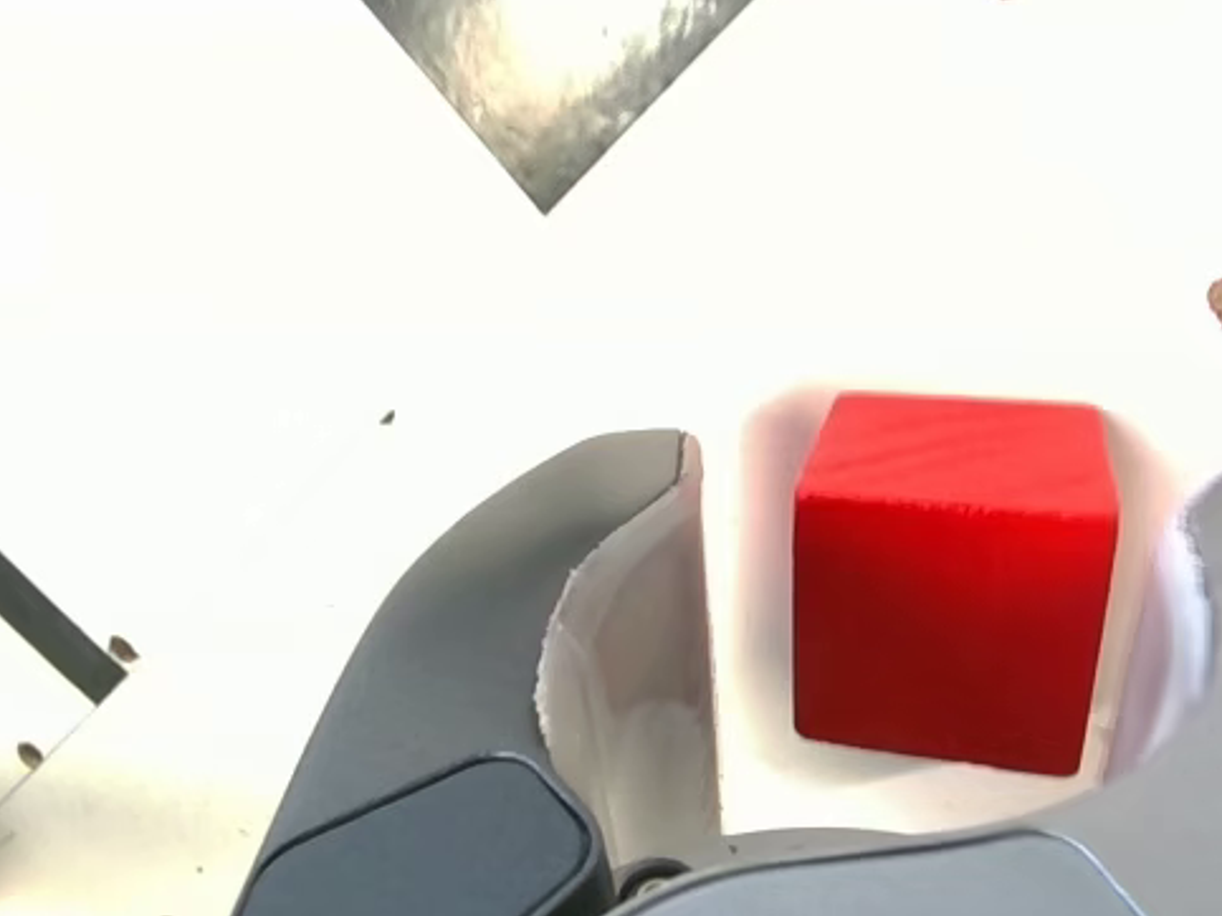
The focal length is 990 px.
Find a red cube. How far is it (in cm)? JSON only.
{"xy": [955, 519], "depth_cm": 12.0}
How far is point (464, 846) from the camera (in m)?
0.068
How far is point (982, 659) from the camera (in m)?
0.126
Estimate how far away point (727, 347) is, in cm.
16.2
